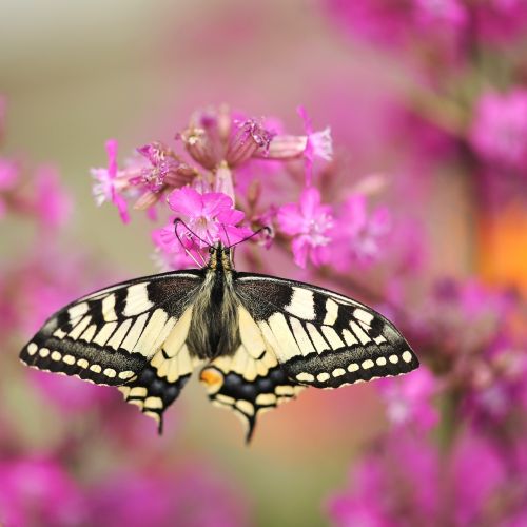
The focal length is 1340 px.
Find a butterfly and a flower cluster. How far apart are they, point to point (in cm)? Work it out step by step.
Butterfly: pixel (219, 338), depth ≈ 25.8 cm
Flower cluster: pixel (239, 195), depth ≈ 25.0 cm
Offset in the image plane ≈ 2.8 cm
Depth offset = 25.8 - 25.0 = 0.8 cm
Distance = √(offset in the image plane² + depth offset²) = √(2.8² + 0.8²) = 2.9 cm
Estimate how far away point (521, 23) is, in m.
0.310
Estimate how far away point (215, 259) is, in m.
0.249
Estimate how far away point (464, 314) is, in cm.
27.4
